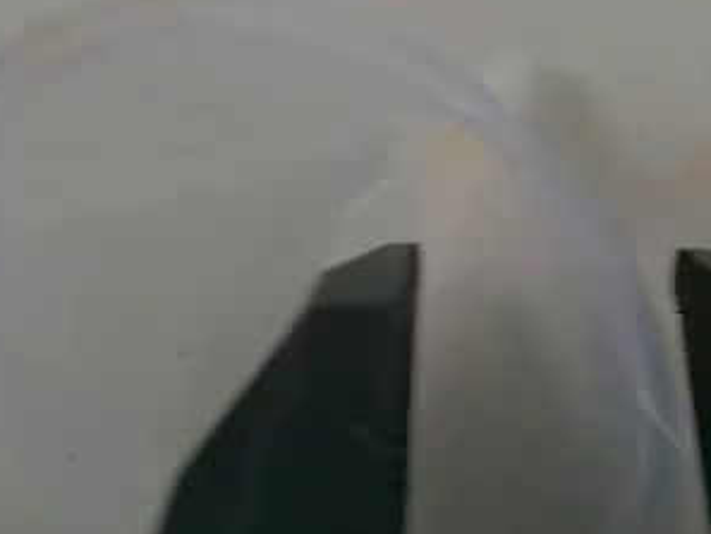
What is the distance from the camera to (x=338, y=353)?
0.075m

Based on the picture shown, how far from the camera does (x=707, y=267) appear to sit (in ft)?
0.283

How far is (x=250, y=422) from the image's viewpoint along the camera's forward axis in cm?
7.2

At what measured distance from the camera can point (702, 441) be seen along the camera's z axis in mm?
86
